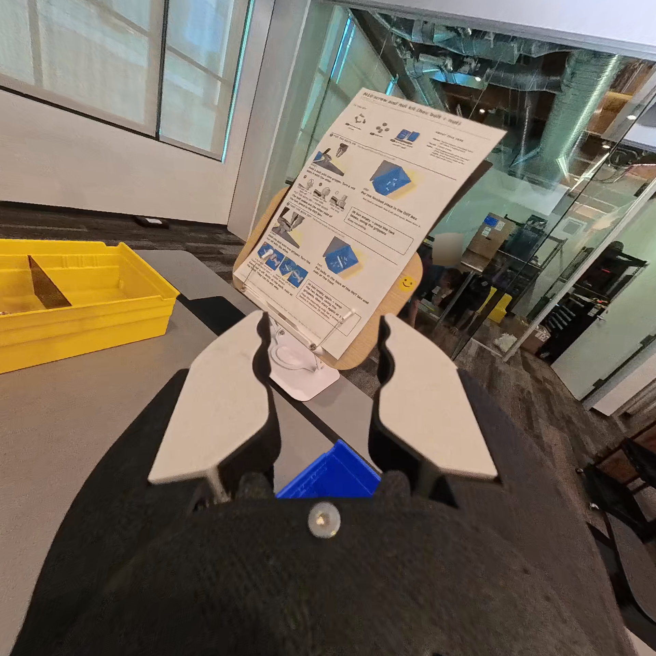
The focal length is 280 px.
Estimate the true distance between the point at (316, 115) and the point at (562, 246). 12.5 ft
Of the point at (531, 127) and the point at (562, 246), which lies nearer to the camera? the point at (562, 246)
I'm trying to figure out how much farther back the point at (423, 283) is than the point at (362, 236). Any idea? 11.8 ft
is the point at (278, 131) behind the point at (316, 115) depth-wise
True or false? false
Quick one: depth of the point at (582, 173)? 13.8 ft
